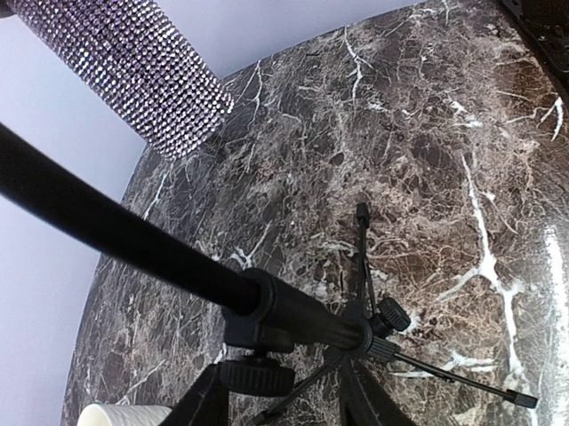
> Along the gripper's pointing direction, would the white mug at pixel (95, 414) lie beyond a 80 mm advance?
no
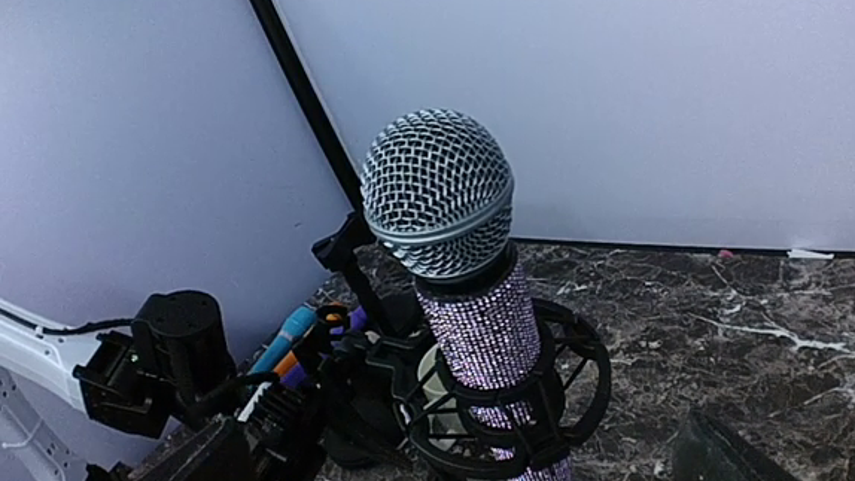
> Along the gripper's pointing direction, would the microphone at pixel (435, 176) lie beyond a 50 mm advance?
yes
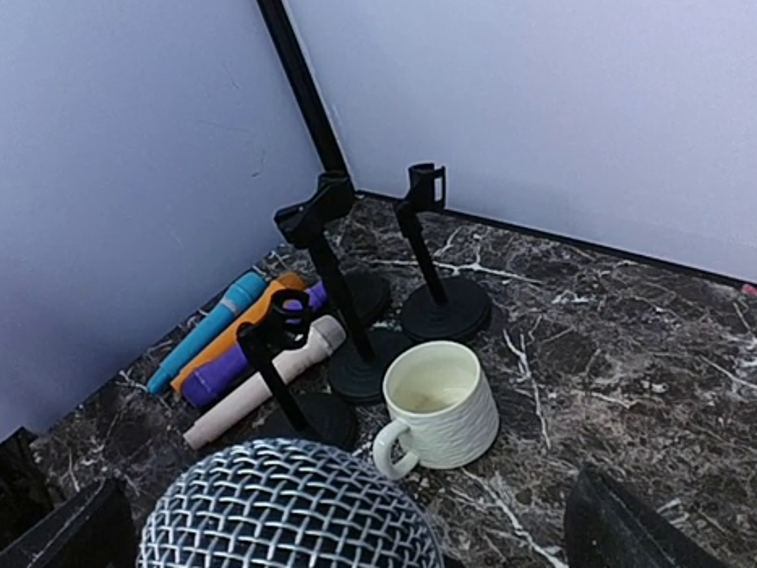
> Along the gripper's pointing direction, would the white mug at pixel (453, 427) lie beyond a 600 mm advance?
no
